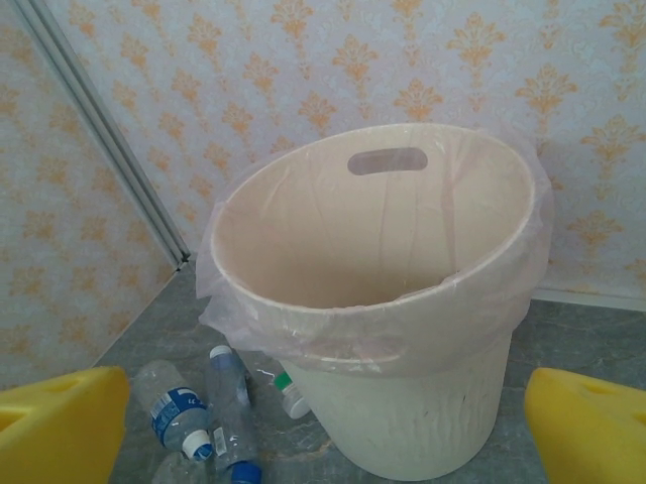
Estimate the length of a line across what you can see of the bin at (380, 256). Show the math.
Actual size ≈ 24.7 cm
Opposite edges: (207, 230), (511, 331)
Size in the image = √((511 − 207)² + (331 − 230)²) = 320 px
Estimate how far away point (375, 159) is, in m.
0.445
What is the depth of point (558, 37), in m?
0.397
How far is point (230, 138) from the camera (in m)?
0.651
